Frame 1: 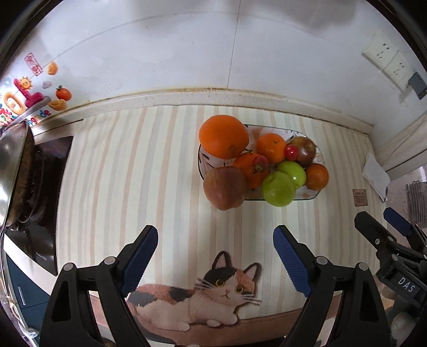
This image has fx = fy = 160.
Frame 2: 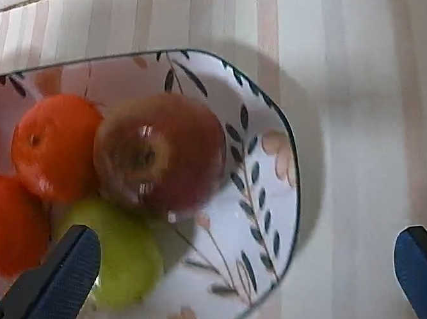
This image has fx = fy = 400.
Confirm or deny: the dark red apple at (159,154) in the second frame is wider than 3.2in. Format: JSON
{"estimate": false}
